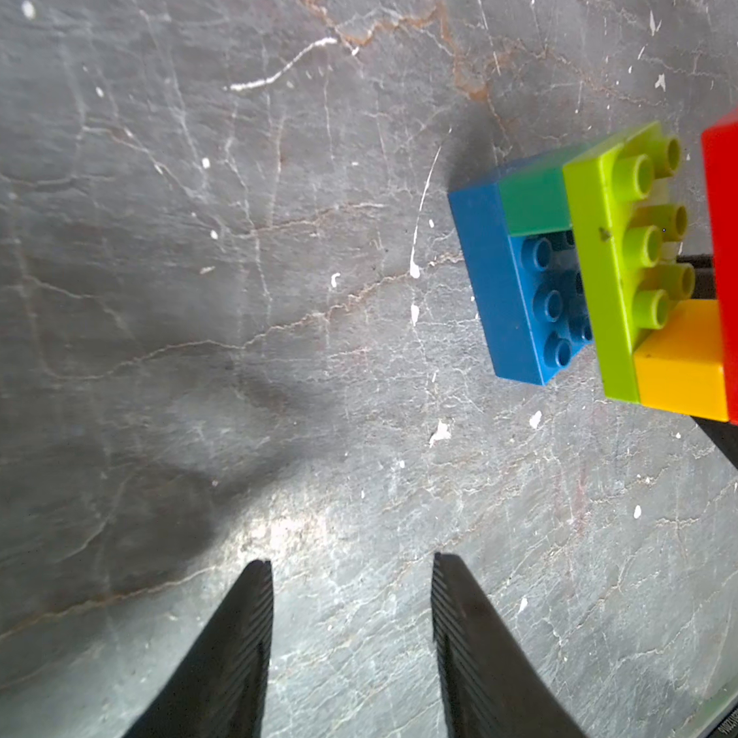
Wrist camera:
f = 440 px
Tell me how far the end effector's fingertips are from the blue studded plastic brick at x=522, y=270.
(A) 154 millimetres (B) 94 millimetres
(B) 94 millimetres

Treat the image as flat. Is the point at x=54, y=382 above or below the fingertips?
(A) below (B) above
(B) above

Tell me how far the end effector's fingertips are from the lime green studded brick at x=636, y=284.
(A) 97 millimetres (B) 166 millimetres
(A) 97 millimetres

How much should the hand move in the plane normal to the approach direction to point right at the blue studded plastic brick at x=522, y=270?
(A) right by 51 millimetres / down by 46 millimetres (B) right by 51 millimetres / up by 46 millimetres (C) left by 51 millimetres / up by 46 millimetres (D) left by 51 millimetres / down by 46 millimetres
(B) right by 51 millimetres / up by 46 millimetres

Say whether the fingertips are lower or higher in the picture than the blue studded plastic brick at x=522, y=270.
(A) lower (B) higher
(A) lower

